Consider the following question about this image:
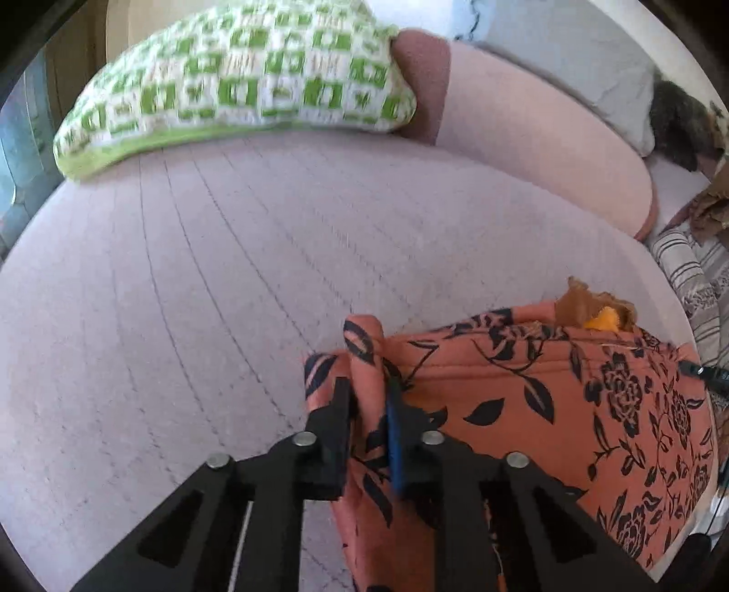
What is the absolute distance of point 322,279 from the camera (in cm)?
20.0

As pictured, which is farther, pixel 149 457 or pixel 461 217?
pixel 461 217

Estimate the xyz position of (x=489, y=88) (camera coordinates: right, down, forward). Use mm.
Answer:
(199, -355, 307)

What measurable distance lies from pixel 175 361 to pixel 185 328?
24 millimetres

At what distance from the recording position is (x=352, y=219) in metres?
0.25

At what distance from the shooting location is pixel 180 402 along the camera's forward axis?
0.13m

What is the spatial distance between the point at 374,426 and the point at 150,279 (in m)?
0.20

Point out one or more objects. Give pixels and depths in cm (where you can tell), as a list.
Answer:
- green checked pillow (237, 78)
- orange floral garment (538, 410)
- quilted bed (205, 296): 17.2 cm

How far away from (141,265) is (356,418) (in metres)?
0.21

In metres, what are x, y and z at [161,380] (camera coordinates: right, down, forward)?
(-0.122, 0.042, 0.132)

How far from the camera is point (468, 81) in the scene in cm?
30.4

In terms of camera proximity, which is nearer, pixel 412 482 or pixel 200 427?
pixel 412 482

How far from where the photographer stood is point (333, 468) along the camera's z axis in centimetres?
7.0

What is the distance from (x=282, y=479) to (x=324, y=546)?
0.08 m

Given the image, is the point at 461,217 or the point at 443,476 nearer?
the point at 443,476

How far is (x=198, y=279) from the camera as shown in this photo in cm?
17.8

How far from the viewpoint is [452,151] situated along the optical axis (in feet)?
1.29

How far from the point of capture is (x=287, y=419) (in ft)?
0.46
